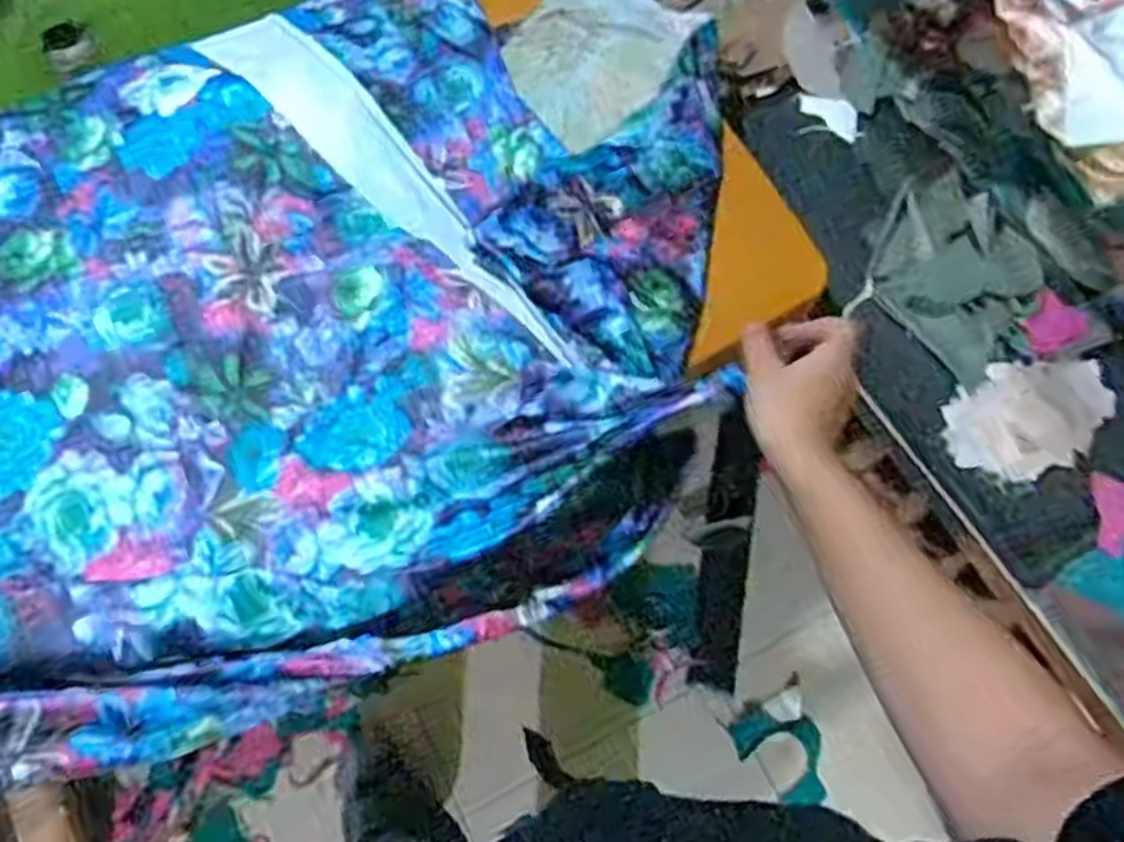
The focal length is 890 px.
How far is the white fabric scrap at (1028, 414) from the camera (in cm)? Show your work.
Opposite edges: (941, 411), (1115, 411)
Real span ≈ 15.3 cm
Span in pixels = 1115 - 941 = 174 px
Distance from the camera = focal length × real span / span in pixels = 890 × 15.3 / 174 = 78.3 cm
